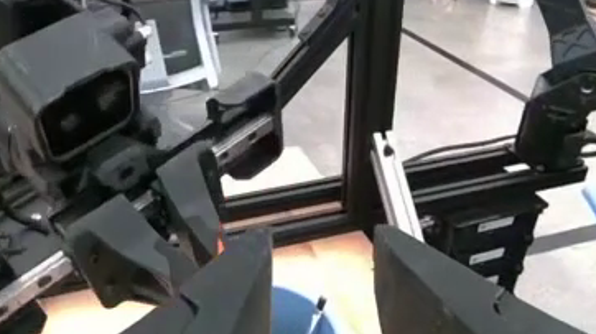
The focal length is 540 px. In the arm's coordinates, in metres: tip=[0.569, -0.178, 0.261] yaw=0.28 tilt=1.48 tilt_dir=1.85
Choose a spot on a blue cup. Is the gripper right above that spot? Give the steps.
Blue cup: at (292, 310)
Where the gripper would land: below the image
Offset right in the image ≈ -0.002 m
Offset up in the image ≈ 0.139 m
Image right, in the arm's axes = (cos(yaw), sin(yaw)) = (cos(0.28), sin(0.28)) = (0.961, 0.276)
Image up, in the arm's axes = (-sin(yaw), cos(yaw)) = (-0.276, 0.961)
Move = offset right * image right + offset up * image up = -0.002 * (0.961, 0.276) + 0.139 * (-0.276, 0.961) = (-0.040, 0.133) m
Target = tip + move = (0.569, -0.178) + (-0.040, 0.133) = (0.529, -0.045) m
Distance to move = sqrt((-0.040)^2 + 0.133^2) = 0.139 m
Lined up (within 0.02 m)? 0.139 >= 0.02, so no
